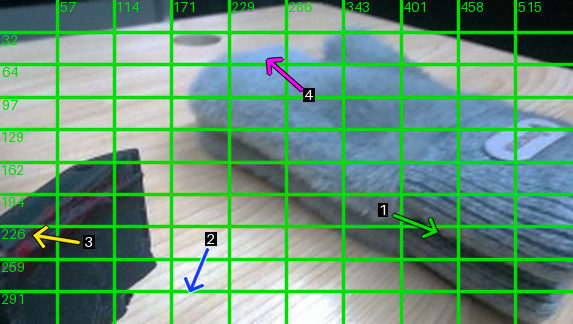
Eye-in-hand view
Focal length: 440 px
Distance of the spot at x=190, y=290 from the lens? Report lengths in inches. 6.8
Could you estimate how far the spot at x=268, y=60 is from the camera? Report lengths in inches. 9.1
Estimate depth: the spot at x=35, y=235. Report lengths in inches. 2.4
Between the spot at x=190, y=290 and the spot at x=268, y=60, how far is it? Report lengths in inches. 4.7
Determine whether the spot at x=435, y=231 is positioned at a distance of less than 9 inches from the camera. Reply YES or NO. YES.
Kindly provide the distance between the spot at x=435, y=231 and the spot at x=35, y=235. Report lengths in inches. 5.6
